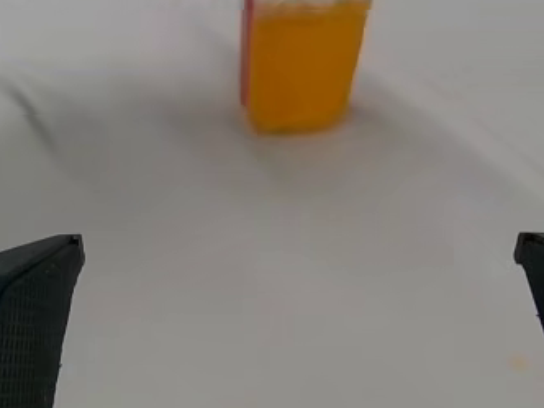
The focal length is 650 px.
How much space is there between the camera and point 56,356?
8.9cm

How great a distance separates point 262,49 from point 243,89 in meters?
0.036

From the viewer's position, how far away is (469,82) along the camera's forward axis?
39.7 cm

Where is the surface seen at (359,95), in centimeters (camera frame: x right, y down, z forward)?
(5.0, -6.3, 37.6)

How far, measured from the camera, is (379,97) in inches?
14.80

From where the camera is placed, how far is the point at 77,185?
0.298 metres

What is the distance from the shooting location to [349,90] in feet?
1.164

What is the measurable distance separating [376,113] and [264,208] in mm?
104

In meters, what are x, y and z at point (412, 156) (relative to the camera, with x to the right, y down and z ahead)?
(0.072, -0.024, 0.336)

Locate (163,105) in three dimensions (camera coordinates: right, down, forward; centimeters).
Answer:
(-6.0, -5.4, 35.3)

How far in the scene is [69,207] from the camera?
0.941 ft

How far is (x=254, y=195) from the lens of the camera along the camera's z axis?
303 mm

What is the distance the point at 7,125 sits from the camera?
0.329 meters

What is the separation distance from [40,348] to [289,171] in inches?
9.51

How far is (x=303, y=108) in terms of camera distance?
0.345 m
